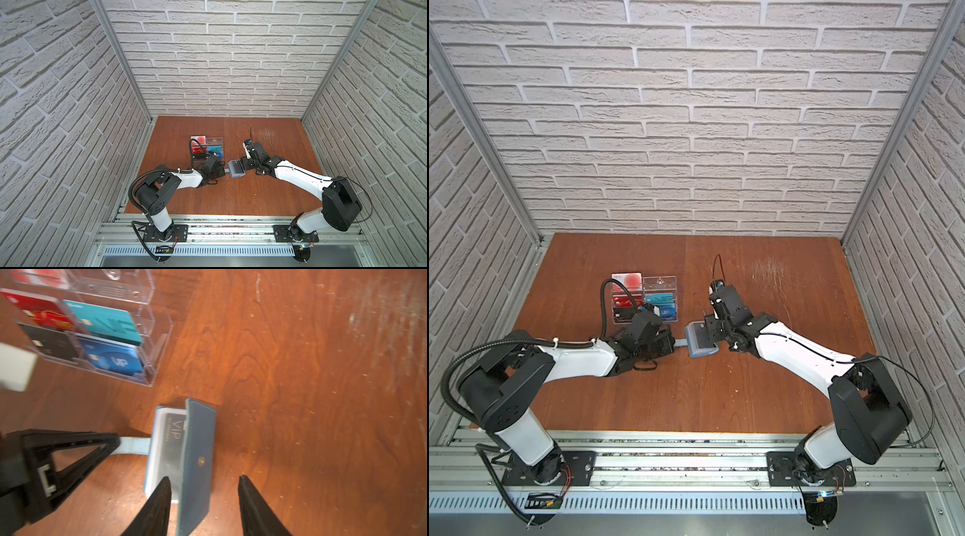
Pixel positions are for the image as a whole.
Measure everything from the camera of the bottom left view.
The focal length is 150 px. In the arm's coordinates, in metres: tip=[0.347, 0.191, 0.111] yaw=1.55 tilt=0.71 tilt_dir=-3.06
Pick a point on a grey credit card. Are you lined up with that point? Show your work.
Grey credit card: pixel (171, 439)
Where the gripper would land if lowered vertically: (209, 464)
Gap right in the picture ≈ -0.044 m
Gap up in the picture ≈ 0.025 m
Picture right, in the arm's axes = (cos(yaw), sin(yaw)) = (cos(1.55), sin(1.55)) = (0.021, 1.000)
Picture up, in the arm's axes = (-sin(yaw), cos(yaw)) = (-1.000, 0.021)
Move = gap right * picture right + gap up * picture up = -0.044 * (0.021, 1.000) + 0.025 * (-1.000, 0.021) = (-0.026, -0.043) m
Goal = tip + move = (0.347, 0.191) + (-0.026, -0.043) = (0.321, 0.148) m
Length of the move = sqrt((-0.026)^2 + (-0.043)^2) = 0.050 m
Lined up (within 0.02 m)? 0.050 >= 0.02, so no
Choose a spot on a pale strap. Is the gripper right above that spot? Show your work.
Pale strap: pixel (133, 446)
Where the gripper would land if lowered vertically: (209, 464)
Gap right in the picture ≈ -0.100 m
Gap up in the picture ≈ 0.018 m
Picture right, in the arm's axes = (cos(yaw), sin(yaw)) = (cos(1.55), sin(1.55)) = (0.021, 1.000)
Picture up, in the arm's axes = (-sin(yaw), cos(yaw)) = (-1.000, 0.021)
Move = gap right * picture right + gap up * picture up = -0.100 * (0.021, 1.000) + 0.018 * (-1.000, 0.021) = (-0.020, -0.100) m
Goal = tip + move = (0.347, 0.191) + (-0.020, -0.100) = (0.327, 0.091) m
Length of the move = sqrt((-0.020)^2 + (-0.100)^2) = 0.102 m
Lined up (within 0.02 m)? 0.102 >= 0.02, so no
